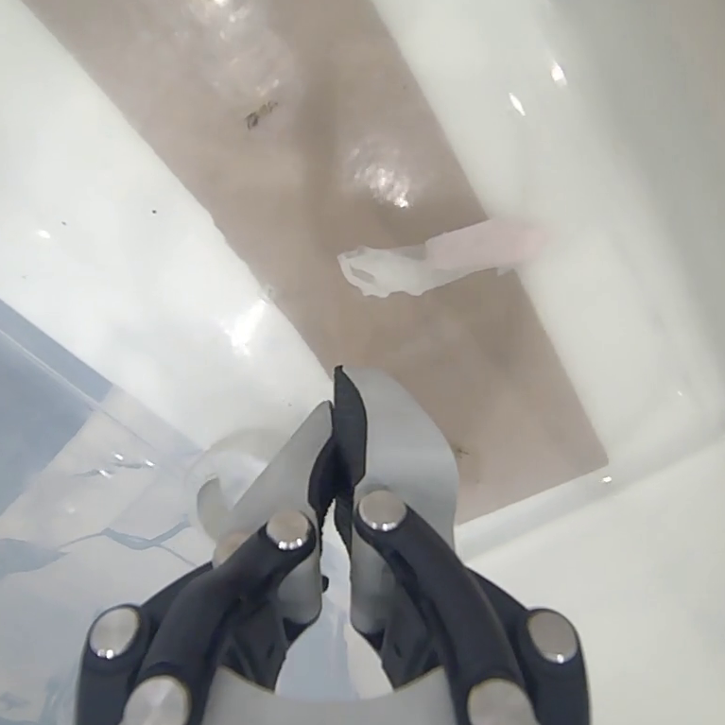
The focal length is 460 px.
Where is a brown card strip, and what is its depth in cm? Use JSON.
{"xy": [249, 54], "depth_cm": 9.3}
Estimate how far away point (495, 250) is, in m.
0.115
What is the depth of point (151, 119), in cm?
10.1
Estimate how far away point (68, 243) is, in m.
0.119
